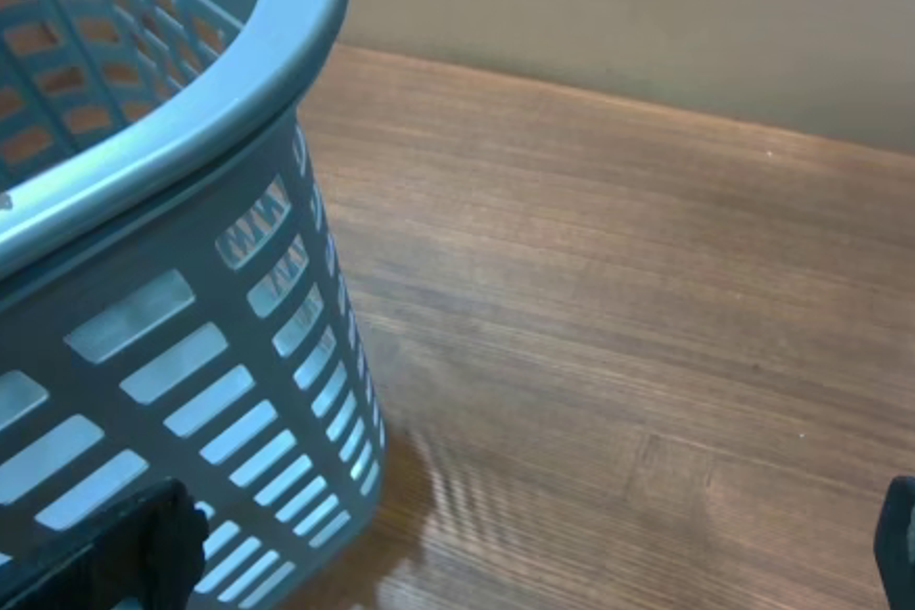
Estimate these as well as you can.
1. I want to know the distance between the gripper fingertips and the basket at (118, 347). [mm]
117 mm.
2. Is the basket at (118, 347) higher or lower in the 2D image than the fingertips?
Higher.
